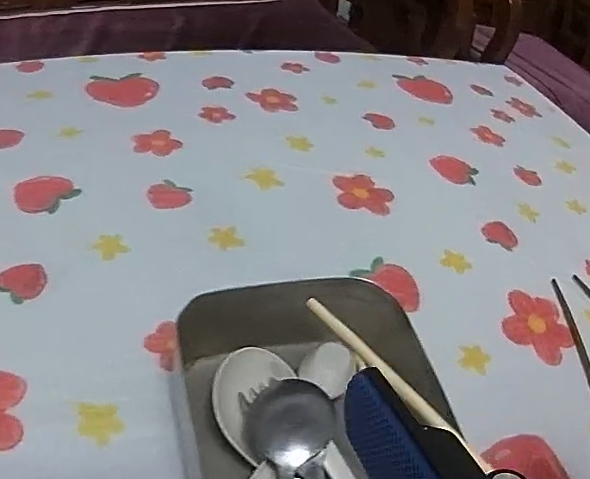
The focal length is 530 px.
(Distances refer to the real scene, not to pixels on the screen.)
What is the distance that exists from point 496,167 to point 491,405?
30.3 centimetres

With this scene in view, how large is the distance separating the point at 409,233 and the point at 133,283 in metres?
0.22

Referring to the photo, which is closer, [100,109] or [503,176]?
[100,109]

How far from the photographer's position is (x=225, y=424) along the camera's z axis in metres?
0.24

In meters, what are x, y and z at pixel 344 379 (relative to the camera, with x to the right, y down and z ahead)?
(0.029, 0.076, 0.286)

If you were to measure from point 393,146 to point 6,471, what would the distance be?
443 millimetres

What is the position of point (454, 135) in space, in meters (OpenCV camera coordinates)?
(0.185, -0.113, 0.575)

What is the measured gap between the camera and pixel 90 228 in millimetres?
360

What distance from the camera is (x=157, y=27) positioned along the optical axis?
3.242 feet

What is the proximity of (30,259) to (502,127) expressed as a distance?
556mm

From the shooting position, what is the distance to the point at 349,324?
0.31m

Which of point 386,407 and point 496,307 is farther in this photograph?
point 496,307

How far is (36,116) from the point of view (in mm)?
464

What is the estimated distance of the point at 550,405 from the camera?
31.8cm

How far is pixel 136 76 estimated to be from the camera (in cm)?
55.7

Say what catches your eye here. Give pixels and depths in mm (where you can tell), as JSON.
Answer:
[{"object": "tray", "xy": [205, 334], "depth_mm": 265}, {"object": "pale chopstick", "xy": [369, 351]}, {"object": "spoons", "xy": [282, 429], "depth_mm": 244}, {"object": "cloth", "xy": [59, 162], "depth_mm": 412}]

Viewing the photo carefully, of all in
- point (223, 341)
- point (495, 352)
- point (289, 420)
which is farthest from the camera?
point (495, 352)

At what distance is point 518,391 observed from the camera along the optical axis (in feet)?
1.06
